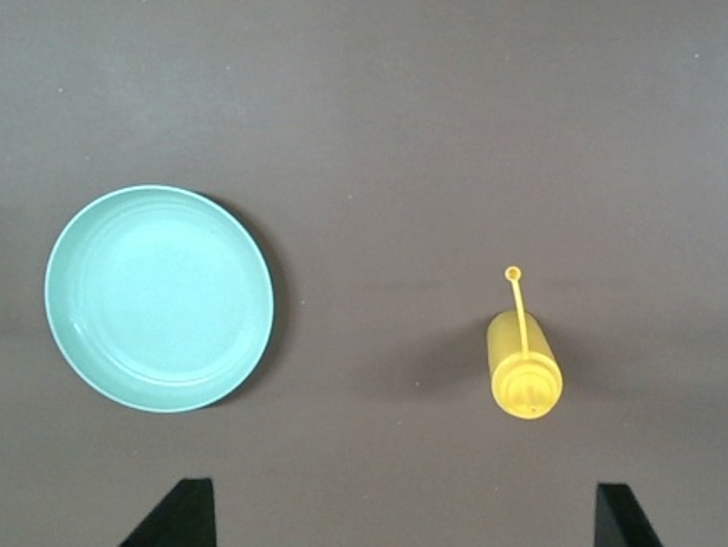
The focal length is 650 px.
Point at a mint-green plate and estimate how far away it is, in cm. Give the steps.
Location: (156, 291)
Edges: (46, 299), (272, 299)
Size in pixels = 272 - 46 = 226 px
Actual size ~ 19.8 cm
Distance = focal length * actual size / size in pixels = 650 * 19.8 / 226 = 56.9 cm
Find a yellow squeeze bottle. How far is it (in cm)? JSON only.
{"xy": [525, 375], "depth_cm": 42.9}
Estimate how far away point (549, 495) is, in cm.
59.6
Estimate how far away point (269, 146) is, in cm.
56.0
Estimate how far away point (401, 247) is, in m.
0.568
